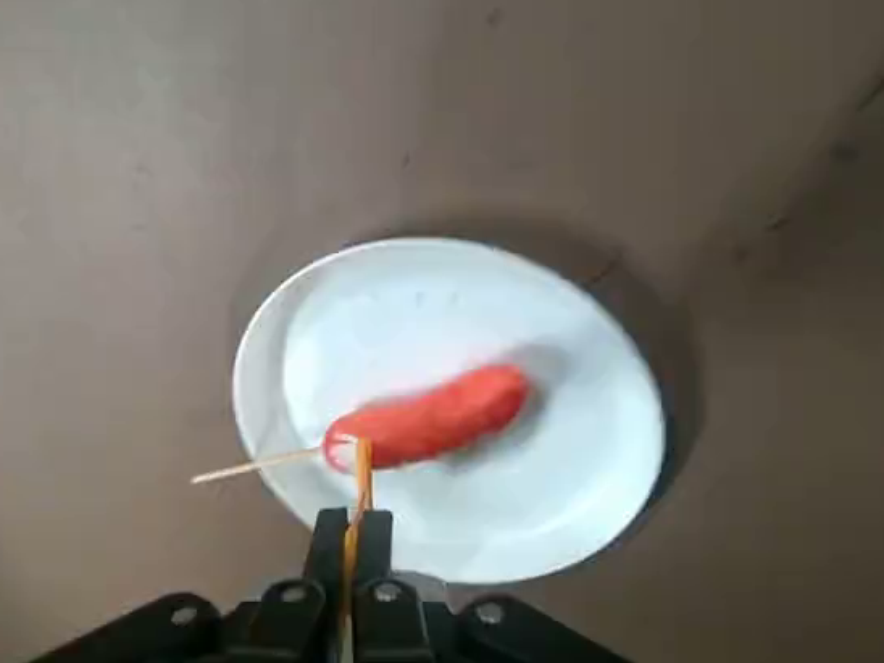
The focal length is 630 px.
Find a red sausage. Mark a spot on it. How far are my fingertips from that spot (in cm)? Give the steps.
Where the fingertips would meet: pixel (358, 539), depth ≈ 15.6 cm
Red sausage: pixel (433, 412), depth ≈ 26.0 cm
Forward = object depth - fingertip depth = 26.0 - 15.6 = 10.4 cm
Right of the fingertips ≈ 2.5 cm
Down from the fingertips ≈ -1.7 cm
Distance = √(forward² + right² + down²) = √(10.4² + 2.5² + (-1.7)²) = 10.8 cm
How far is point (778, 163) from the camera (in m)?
0.204
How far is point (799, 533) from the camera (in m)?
0.271
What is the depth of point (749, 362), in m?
0.239
